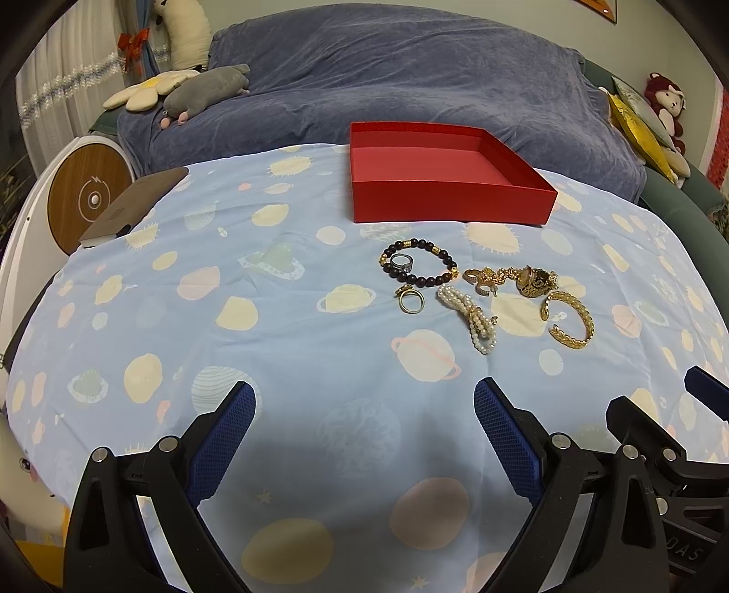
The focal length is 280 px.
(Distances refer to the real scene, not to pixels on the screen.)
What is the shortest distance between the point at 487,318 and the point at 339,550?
19.6 cm

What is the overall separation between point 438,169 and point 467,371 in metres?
0.32

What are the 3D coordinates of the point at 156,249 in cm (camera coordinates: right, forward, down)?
(-26.1, 27.6, -7.2)

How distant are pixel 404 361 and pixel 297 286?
10.9 cm

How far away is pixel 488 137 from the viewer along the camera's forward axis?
392mm

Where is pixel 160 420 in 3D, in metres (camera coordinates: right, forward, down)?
(-0.148, 0.151, 0.081)

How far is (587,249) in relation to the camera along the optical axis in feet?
0.91

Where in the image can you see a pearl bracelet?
[472,317]

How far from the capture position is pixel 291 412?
0.17m

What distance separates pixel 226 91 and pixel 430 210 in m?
1.21

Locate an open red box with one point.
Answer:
[449, 178]

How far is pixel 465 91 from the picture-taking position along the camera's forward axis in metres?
0.85

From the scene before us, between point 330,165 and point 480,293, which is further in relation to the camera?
point 330,165

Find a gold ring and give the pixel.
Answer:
[411, 301]

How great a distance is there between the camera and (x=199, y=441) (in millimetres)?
68

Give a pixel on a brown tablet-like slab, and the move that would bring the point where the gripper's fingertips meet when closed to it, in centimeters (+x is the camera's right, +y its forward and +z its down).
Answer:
(137, 205), offset (-38.6, 20.6, -20.5)

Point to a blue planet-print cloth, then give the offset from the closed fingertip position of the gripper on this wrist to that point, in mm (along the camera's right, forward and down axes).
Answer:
(228, 319), offset (-111, 78, -24)

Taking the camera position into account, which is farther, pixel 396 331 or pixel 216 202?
pixel 216 202

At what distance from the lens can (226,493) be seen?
0.423 feet

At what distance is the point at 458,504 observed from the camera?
12.8cm

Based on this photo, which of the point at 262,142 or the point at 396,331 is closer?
the point at 396,331

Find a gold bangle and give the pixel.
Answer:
(570, 322)

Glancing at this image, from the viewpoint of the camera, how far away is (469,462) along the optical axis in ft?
0.47
